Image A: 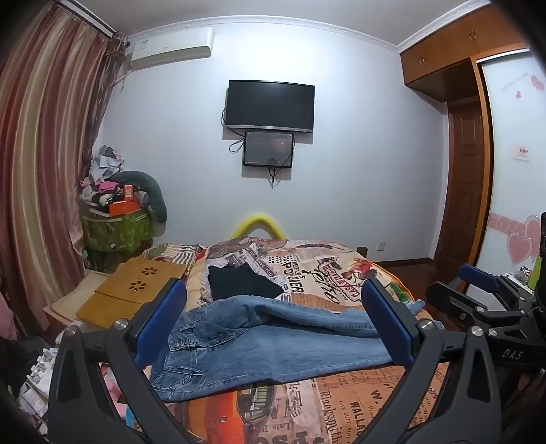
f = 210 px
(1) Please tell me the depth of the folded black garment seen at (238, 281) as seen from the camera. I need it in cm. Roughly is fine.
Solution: 77 centimeters.
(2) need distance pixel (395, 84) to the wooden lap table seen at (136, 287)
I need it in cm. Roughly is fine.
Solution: It's about 266 centimeters.
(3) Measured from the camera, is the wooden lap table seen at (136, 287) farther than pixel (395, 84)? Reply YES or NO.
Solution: NO
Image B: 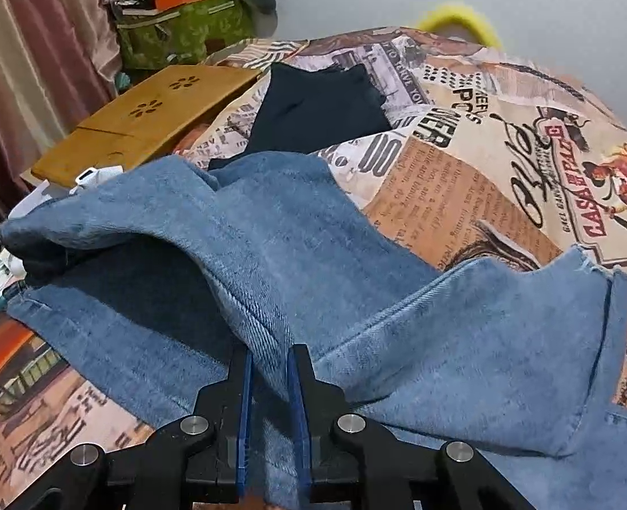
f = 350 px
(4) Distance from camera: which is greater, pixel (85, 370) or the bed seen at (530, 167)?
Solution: The bed seen at (530, 167).
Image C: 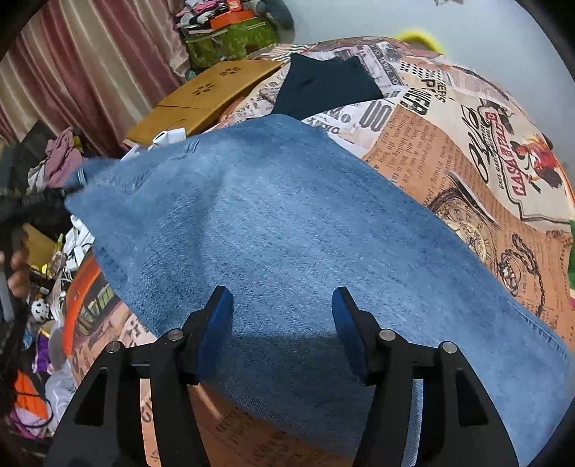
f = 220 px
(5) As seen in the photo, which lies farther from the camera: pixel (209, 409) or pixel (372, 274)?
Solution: It would be pixel (372, 274).
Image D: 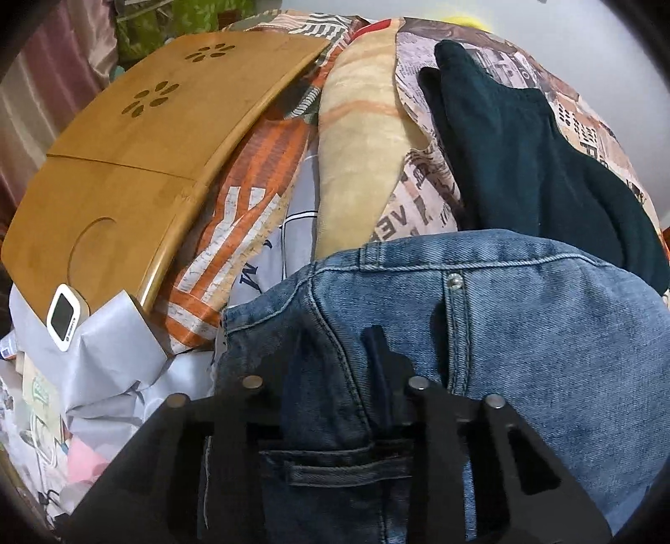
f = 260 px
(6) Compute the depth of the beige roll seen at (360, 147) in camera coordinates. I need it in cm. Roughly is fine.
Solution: Its depth is about 16 centimeters.
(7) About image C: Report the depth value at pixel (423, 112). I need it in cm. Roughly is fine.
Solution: Close to 23 centimeters.
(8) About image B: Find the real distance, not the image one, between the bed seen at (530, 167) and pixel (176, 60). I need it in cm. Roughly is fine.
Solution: Around 154 centimeters, point to point.
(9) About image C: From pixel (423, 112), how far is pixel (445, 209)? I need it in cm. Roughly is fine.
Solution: It comes to 15 centimeters.
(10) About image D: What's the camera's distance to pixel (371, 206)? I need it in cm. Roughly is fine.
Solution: 14 centimeters or so.
